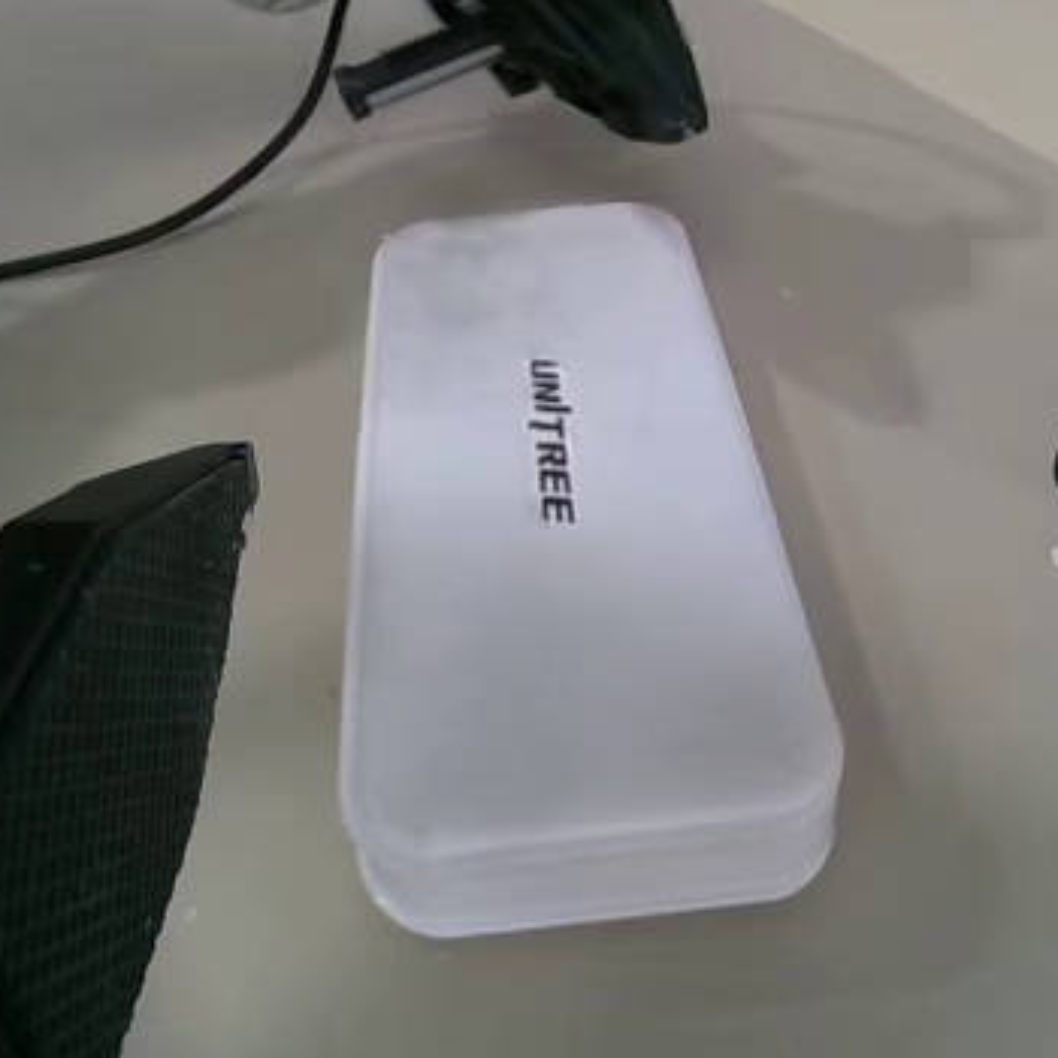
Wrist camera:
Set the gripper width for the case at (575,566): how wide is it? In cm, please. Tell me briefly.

Width-wise, the case at (575,566) comes in at 8.3 cm.

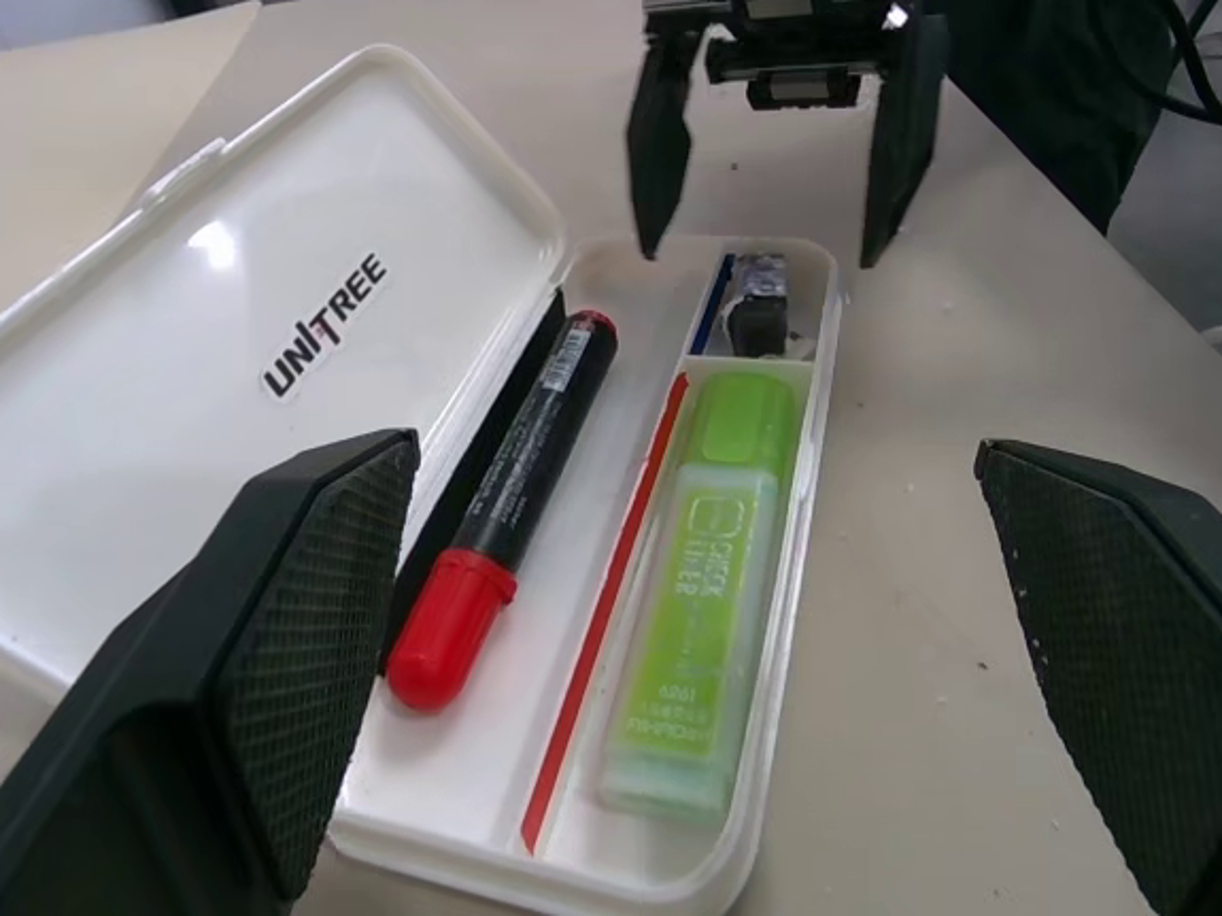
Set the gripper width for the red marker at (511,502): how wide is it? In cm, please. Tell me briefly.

Width-wise, the red marker at (511,502) comes in at 1.6 cm.

